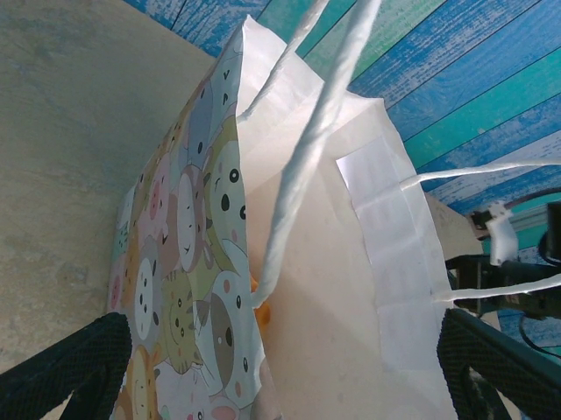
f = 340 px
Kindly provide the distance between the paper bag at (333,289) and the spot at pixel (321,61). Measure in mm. About 428 mm.
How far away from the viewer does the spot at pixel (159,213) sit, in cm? About 21.7 cm.
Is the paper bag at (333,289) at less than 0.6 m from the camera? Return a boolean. True
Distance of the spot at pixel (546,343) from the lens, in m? About 0.774 m.
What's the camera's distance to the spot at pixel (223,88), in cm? About 15.7 cm.
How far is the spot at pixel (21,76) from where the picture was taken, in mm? About 351 mm.
